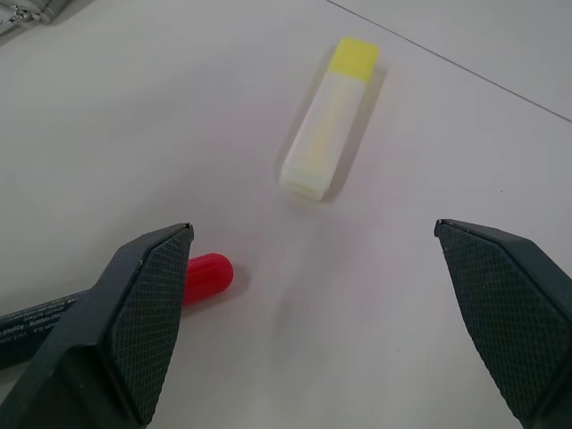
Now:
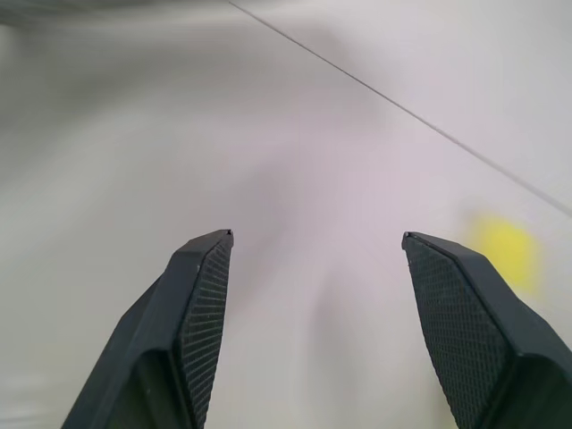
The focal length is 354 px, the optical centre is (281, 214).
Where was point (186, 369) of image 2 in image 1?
on the gripper
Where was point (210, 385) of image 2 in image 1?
on the gripper
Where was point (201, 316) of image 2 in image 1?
on the gripper
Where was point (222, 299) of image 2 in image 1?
on the gripper
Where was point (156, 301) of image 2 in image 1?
on the gripper
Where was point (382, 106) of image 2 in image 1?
out of view
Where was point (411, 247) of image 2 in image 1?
on the gripper
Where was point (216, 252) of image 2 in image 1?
on the gripper
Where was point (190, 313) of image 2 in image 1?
on the gripper
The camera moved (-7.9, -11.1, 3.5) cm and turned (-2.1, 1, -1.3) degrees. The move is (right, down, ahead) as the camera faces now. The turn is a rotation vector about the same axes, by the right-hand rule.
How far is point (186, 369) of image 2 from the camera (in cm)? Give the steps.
Match in image 1: it moves with the camera, so can't triangulate
Estimated depth ≈ 6.0 cm
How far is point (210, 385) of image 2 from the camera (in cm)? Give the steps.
Match in image 1: it moves with the camera, so can't triangulate
Estimated depth ≈ 7.3 cm
